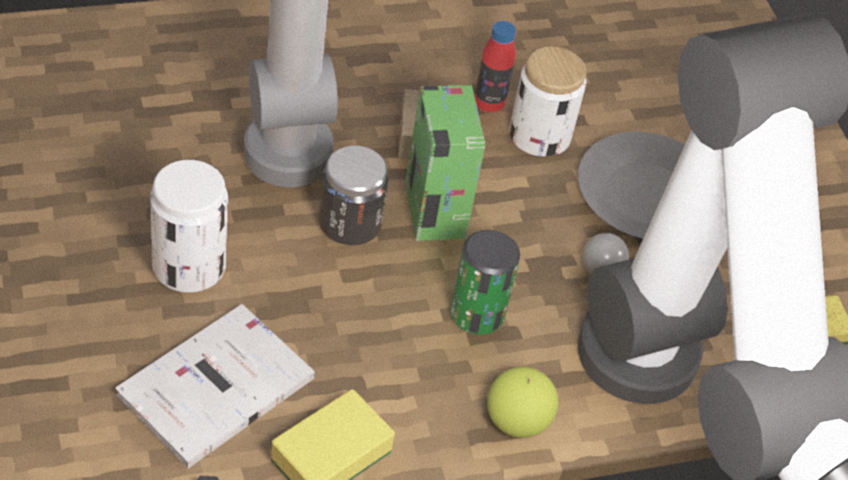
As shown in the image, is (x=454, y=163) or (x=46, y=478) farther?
(x=454, y=163)

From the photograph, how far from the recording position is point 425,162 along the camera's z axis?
1838 millimetres

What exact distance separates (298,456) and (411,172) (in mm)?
435

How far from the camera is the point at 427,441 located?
1.734 metres

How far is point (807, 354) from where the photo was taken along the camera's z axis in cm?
139.9

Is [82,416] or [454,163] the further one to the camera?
[454,163]

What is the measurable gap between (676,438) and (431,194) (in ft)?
1.327

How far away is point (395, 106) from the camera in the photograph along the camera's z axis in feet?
6.788

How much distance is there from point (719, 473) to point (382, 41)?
1013mm

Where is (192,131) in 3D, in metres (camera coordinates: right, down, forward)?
(-0.297, -0.139, 1.997)

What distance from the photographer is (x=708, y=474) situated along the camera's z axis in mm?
2652

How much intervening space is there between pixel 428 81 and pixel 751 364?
82.8 cm

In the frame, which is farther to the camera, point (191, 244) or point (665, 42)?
point (665, 42)

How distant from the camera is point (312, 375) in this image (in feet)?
5.787

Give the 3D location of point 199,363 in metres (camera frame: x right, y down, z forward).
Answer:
(-0.252, 0.139, 1.750)

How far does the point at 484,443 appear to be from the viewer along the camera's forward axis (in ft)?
5.713

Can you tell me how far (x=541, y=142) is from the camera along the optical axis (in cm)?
201.3
